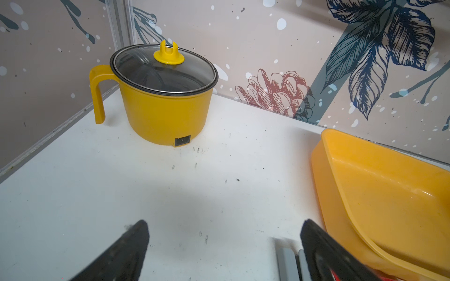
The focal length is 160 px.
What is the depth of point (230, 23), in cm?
40.8
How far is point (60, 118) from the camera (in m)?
0.336
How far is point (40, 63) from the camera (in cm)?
27.8
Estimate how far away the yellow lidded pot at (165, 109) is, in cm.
26.2
